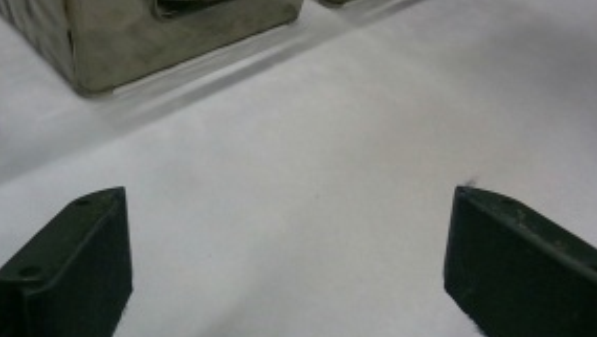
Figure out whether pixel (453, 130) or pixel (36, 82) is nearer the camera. pixel (36, 82)
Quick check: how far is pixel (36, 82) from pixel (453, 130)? roughly 208 millimeters
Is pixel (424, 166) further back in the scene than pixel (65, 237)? yep
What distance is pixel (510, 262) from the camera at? roughly 85 millimeters
